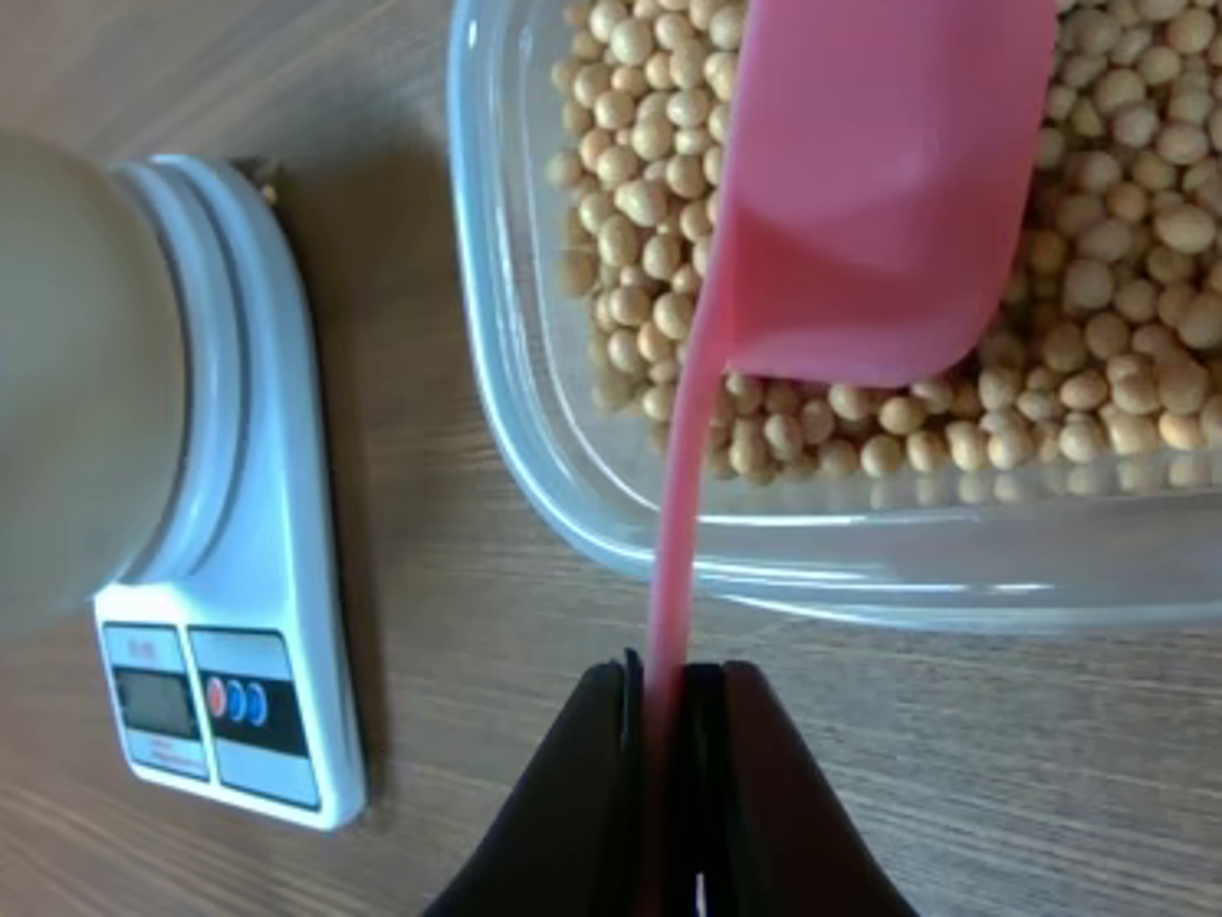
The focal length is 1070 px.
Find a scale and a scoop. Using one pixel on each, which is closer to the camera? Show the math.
Scale: pixel (215, 616), depth ≈ 33.9 cm
Scoop: pixel (901, 27), depth ≈ 11.8 cm
Compare the depths: 11.8 < 33.9
Closer: scoop
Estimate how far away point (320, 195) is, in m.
0.337
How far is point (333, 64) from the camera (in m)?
0.331
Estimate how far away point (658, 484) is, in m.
0.151
